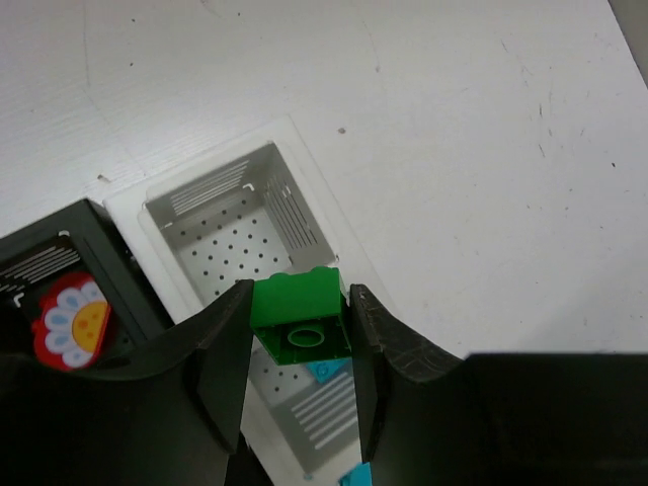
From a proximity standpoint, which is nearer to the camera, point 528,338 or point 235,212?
point 235,212

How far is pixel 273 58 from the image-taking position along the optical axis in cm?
35.3

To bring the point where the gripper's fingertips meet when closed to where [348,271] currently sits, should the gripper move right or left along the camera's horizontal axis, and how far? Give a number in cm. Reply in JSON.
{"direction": "right", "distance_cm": 2.3}

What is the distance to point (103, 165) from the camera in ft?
1.02

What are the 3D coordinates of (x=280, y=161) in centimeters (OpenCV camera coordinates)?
(-2.0, -4.8, 22.2)

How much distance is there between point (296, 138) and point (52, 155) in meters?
0.21

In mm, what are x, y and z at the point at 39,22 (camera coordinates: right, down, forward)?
(-214, -173, 304)

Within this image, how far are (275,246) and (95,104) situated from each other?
181 millimetres

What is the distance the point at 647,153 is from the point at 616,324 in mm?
209

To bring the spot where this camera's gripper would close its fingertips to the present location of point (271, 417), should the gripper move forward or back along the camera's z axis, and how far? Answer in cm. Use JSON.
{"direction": "forward", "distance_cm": 5.8}

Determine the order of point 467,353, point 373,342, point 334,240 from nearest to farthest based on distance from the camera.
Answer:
point 373,342 < point 334,240 < point 467,353

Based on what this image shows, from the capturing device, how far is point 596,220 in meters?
0.44

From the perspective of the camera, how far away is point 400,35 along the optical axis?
389mm

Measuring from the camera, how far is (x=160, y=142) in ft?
1.06

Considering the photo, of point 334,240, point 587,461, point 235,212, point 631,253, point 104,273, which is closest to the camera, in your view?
point 587,461

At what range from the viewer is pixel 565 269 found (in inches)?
16.83

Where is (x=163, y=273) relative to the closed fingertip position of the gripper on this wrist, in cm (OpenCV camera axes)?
(-7.0, -0.3, 4.7)

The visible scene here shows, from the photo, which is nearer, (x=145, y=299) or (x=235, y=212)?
(x=145, y=299)

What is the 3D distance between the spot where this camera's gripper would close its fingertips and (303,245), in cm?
11.8

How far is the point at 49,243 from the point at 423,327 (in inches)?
12.12

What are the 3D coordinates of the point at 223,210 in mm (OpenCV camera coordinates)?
(-72, -29, 309)

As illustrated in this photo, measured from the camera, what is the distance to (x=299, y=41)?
1.183 feet

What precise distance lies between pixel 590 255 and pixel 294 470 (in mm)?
406

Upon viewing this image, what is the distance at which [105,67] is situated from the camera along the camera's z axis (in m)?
0.32

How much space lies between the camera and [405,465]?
0.07 meters

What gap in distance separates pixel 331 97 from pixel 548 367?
1.194 ft

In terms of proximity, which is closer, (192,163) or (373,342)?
(373,342)
